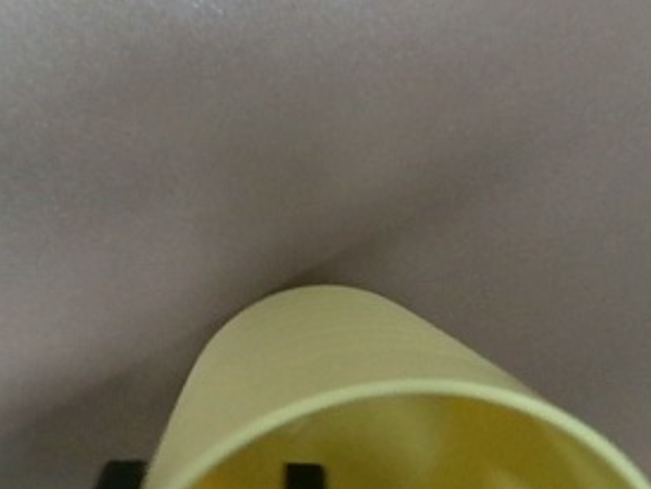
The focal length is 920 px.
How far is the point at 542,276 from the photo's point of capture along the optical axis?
0.669 feet

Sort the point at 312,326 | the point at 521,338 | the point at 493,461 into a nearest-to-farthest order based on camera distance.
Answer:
the point at 312,326
the point at 493,461
the point at 521,338

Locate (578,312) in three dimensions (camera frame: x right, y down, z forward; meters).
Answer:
(0.055, 0.014, 0.207)

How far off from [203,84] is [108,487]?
0.264 ft

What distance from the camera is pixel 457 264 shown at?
20.1cm

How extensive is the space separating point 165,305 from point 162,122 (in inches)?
1.52

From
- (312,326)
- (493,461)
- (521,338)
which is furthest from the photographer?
(521,338)

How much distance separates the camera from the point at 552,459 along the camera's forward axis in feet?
0.49

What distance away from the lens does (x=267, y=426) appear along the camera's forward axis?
11.1 cm

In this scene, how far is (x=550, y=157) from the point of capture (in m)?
0.20

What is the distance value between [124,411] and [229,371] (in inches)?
2.53

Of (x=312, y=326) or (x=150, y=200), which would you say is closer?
(x=312, y=326)

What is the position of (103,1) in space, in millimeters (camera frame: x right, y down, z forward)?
(-45, -49, 179)

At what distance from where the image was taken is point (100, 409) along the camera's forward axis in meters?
0.20

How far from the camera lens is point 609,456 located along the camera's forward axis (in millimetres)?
120

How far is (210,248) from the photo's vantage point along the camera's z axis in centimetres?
19.3

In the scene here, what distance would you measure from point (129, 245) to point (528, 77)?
91 millimetres

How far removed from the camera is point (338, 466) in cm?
20.0

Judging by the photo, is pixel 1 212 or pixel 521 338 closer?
pixel 1 212

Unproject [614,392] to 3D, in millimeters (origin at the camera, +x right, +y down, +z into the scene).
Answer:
(64, 33, 212)

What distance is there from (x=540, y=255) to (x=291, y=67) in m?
0.07

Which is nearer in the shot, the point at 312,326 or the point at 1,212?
the point at 312,326

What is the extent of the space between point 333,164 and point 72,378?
0.234 ft
